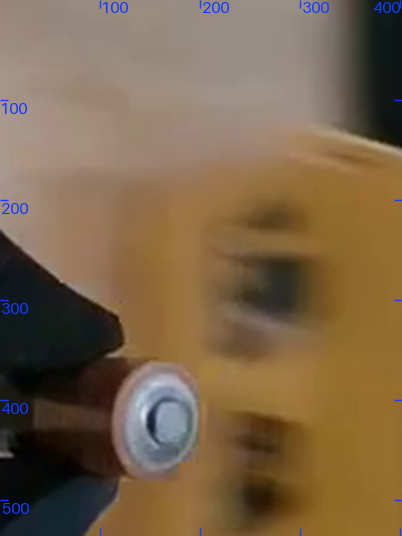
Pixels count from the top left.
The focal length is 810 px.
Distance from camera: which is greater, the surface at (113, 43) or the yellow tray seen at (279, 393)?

The yellow tray seen at (279, 393)

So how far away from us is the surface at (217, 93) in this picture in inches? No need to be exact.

15 inches

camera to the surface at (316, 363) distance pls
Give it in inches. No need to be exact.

16 inches

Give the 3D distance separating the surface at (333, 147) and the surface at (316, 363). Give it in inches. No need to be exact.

5 inches

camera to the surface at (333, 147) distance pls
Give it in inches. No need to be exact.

12 inches

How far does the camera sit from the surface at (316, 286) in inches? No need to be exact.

16 inches

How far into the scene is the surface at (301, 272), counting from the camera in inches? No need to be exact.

16 inches

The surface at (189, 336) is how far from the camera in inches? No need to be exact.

13 inches

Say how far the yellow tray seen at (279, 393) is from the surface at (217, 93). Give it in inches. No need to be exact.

6 inches

